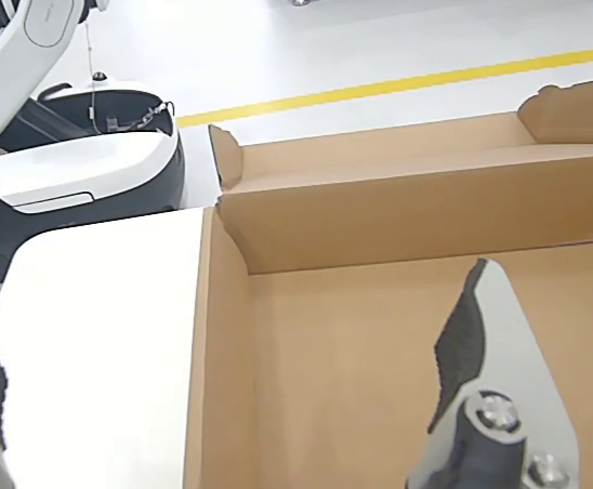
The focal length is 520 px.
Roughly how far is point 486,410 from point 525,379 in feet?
0.048

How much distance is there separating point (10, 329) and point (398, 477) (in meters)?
0.287

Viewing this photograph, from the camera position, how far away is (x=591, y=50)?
7.537 feet

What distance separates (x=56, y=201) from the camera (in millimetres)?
1234

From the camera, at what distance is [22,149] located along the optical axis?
53.30 inches

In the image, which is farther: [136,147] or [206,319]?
[136,147]

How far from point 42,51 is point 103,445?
1.168 meters

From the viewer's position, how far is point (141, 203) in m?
1.336

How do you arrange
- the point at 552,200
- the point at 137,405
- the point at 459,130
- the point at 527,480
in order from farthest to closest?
the point at 459,130 → the point at 552,200 → the point at 137,405 → the point at 527,480

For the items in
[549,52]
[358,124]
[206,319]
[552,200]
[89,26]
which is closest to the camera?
[206,319]

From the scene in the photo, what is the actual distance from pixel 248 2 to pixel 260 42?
1.977 feet

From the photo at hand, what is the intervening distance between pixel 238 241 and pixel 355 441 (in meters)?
0.159

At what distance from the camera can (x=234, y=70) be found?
7.884 ft

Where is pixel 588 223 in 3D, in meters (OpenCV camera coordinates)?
(0.199, -0.015, 0.391)

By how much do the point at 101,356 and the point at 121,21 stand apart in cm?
315.0

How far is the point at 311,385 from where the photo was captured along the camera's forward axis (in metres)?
0.319

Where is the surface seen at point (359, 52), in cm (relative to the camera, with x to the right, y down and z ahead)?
(28.7, -87.9, 243.1)

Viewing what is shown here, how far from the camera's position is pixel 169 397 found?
1.074 ft

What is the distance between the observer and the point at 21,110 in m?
1.327

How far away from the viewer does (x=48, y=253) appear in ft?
1.392

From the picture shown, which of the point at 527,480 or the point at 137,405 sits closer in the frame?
the point at 527,480

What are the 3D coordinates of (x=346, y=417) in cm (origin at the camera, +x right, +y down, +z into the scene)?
(2.8, 9.7, 30.2)
